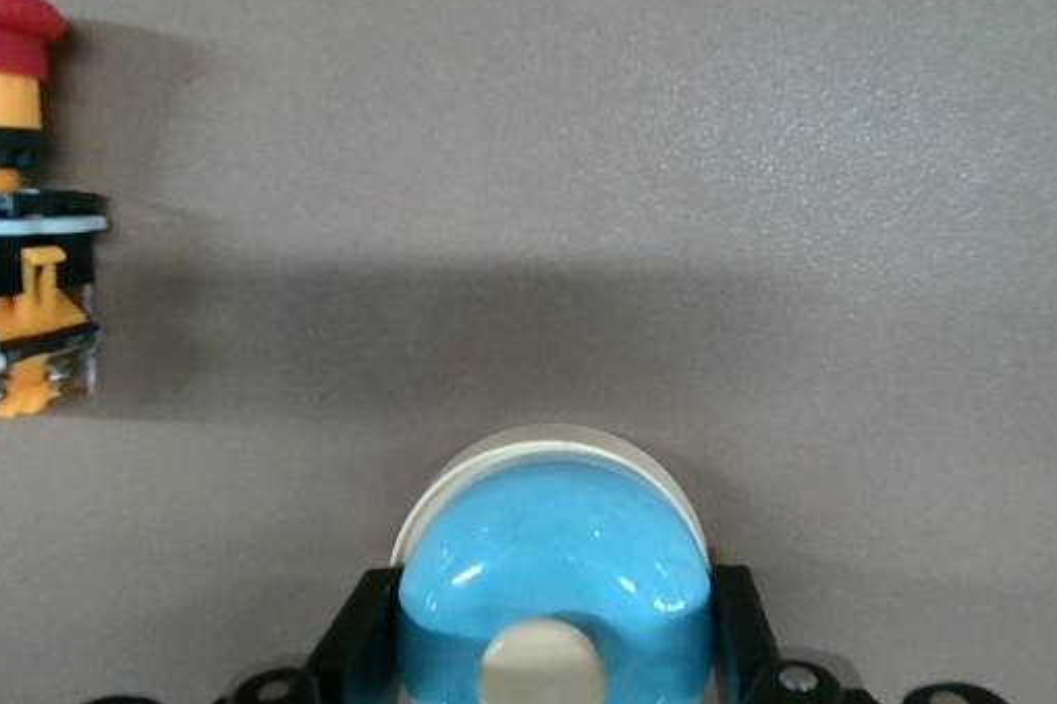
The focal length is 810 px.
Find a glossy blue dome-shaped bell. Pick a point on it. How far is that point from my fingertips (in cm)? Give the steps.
Where the fingertips would meet: at (555, 603), depth ≈ 16.4 cm
Glossy blue dome-shaped bell: at (551, 632), depth ≈ 12.4 cm
Ahead = object depth − fingertip depth = 12.4 − 16.4 = -4.0 cm
Right of the fingertips ≈ 0.2 cm
Down from the fingertips ≈ -1.0 cm
Straight-line distance = √(ahead² + right² + down²) = √((-4.0)² + 0.2² + (-1.0)²) = 4.1 cm
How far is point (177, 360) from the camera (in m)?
0.162
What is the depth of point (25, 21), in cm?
13.8
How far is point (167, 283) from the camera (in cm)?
16.1
